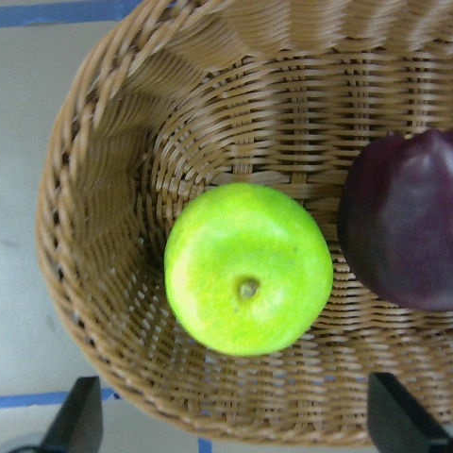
How far is the fingertip position from the apple at 248,268, in centimeters? Answer in a sentence.
Answer: The gap between the jaw tips and the apple at 248,268 is about 5.0 cm.
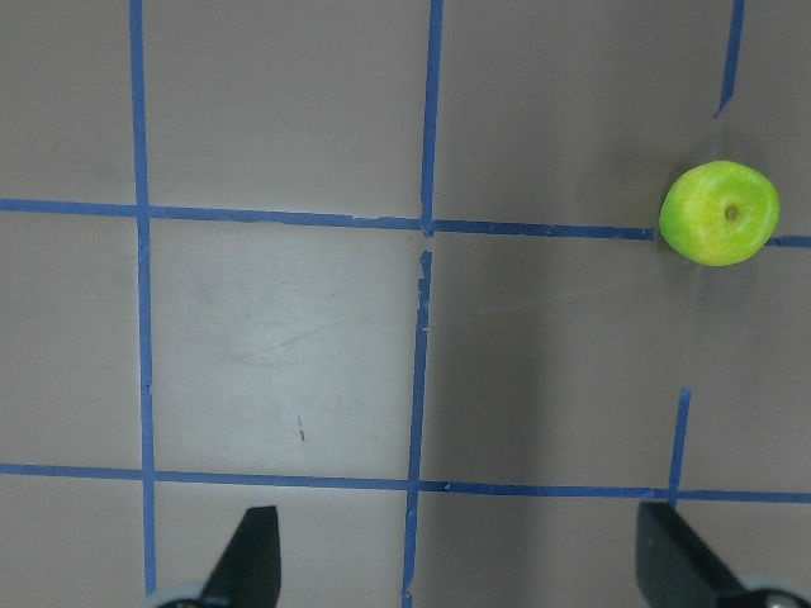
How far is the fingertip position from the apple, in centimeters? Answer in a sentence.
Answer: The gap between the jaw tips and the apple is about 37.3 cm.
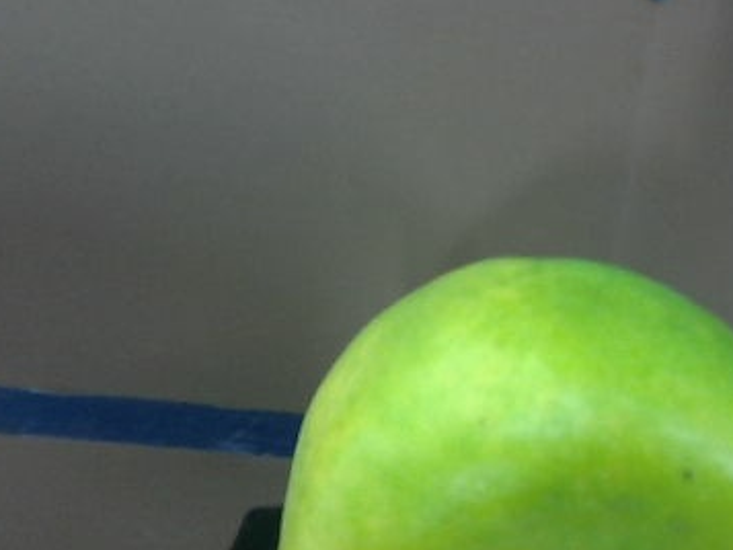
How far is the fingertip position from the apple, in centimeters? Answer in a sentence.
Answer: The gap between the jaw tips and the apple is about 3.1 cm.
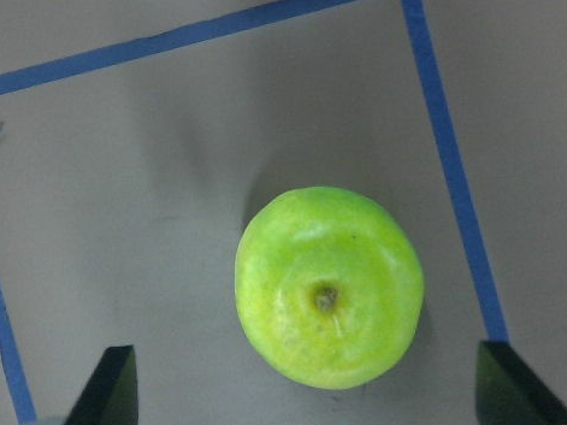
How far is the fingertip position from the apple, in centimeters? Answer in a sentence.
Answer: The gap between the jaw tips and the apple is about 6.0 cm.
